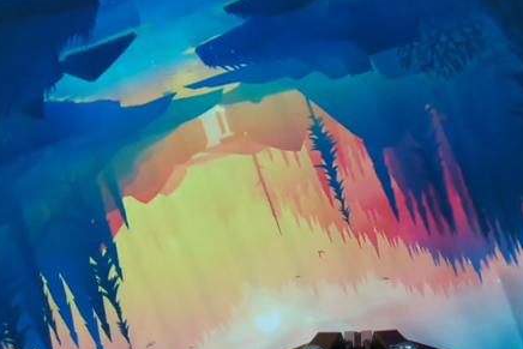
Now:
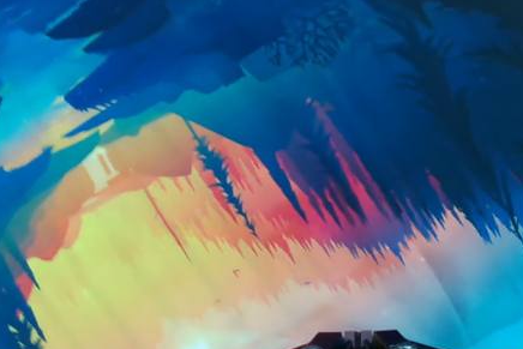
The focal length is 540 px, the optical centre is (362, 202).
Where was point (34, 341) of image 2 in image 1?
[111, 277]
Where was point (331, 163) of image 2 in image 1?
[434, 171]
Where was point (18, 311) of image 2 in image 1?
[102, 245]
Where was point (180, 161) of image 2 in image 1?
[293, 136]
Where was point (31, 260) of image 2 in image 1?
[127, 199]
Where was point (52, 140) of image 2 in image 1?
[175, 88]
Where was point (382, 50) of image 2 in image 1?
[505, 76]
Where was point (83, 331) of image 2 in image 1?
[161, 277]
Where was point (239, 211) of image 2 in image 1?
[337, 196]
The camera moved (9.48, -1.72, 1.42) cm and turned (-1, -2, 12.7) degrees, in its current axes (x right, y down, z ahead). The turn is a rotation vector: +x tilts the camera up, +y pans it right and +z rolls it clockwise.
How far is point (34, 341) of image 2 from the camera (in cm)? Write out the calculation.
In image 1: (111, 277)
Lens distortion: small
With the camera's turn undone = (111, 277) rotated by (1, 2, -12.7) degrees = (155, 317)
Disparity in x = 155 - 34 = 121 px
Pixels from centre = 155 - 362 = -207 px
Depth = (focal length * move right - pixels from centre * move ahead) / disparity = (540 * 9.48 - (-207) * 1.42) / 121 = (5119.2 - (-293.94)) / 121 = 5413.14 / 121 = 44.7 cm
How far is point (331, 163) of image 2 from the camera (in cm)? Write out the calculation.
In image 1: (434, 171)
Lens distortion: small
With the camera's turn undone = (434, 171) rotated by (1, 2, -12.7) degrees = (444, 144)
Disparity in x = 444 - 331 = 113 px
Pixels from centre = 444 - 362 = 82 px
Depth = (focal length * move right - pixels from centre * move ahead) / disparity = (540 * 9.48 - 82 * 1.42) / 113 = (5119.2 - 116.44) / 113 = 5002.76 / 113 = 44.3 cm
